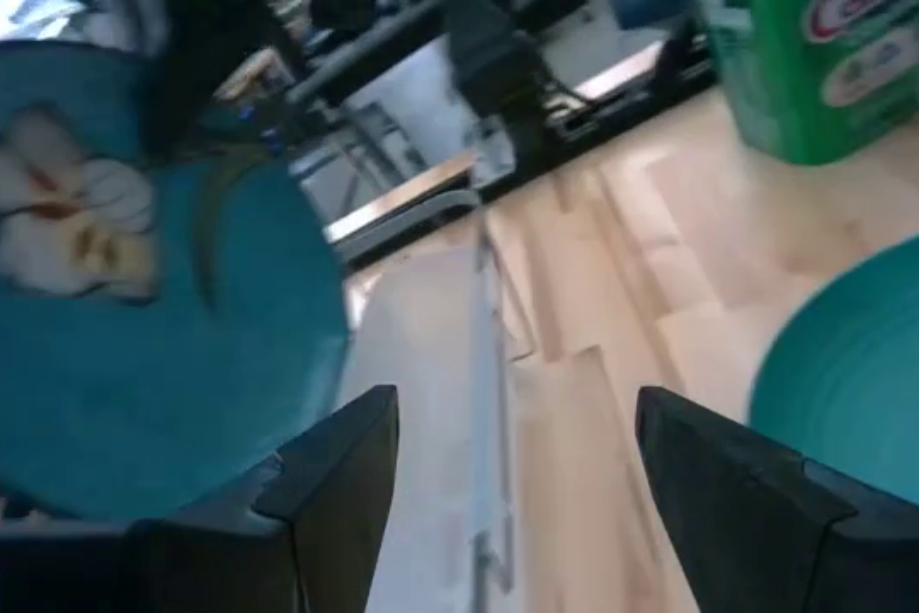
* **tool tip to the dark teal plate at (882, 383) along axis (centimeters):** 14.7
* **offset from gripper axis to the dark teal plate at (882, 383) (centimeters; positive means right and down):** (+19.4, +7.1)
